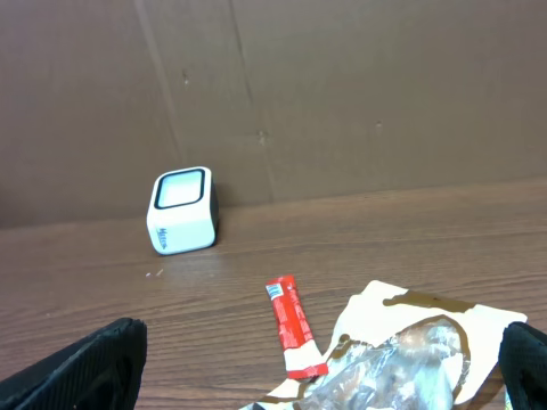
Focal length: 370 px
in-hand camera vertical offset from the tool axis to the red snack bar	Down 17.7 centimeters
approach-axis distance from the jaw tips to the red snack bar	14.8 centimeters
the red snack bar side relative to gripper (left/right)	Left
